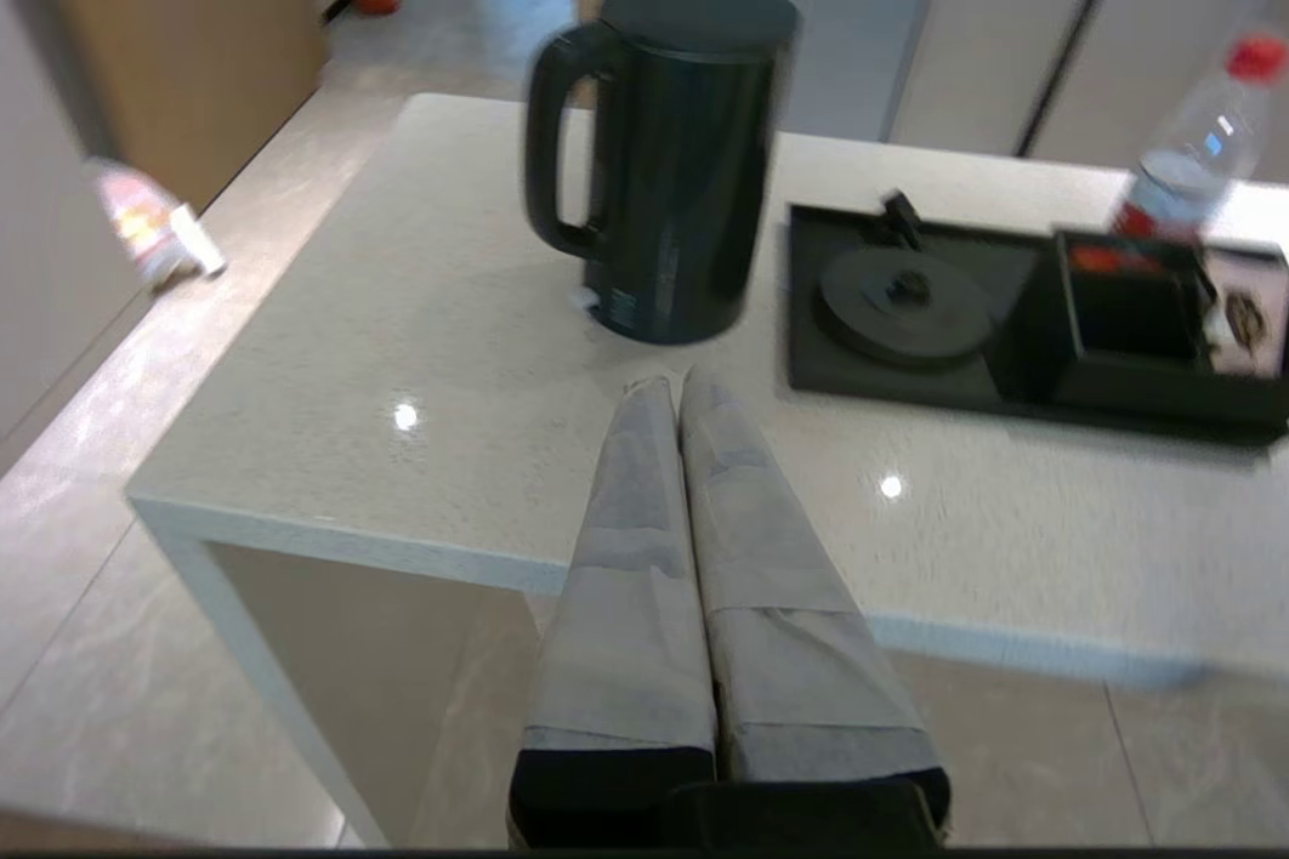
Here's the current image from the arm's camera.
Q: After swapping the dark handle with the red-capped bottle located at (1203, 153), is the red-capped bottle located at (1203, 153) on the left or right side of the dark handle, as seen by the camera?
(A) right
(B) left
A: B
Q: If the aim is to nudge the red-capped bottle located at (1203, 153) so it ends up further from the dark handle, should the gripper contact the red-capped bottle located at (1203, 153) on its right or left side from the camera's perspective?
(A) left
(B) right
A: A
